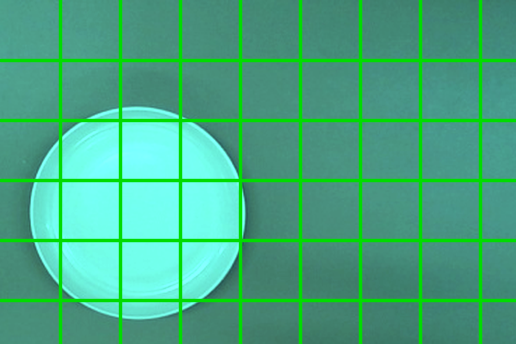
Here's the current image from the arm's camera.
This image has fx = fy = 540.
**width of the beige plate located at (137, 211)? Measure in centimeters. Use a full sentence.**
To fit around the beige plate located at (137, 211), the fingers should spread 20.0cm.

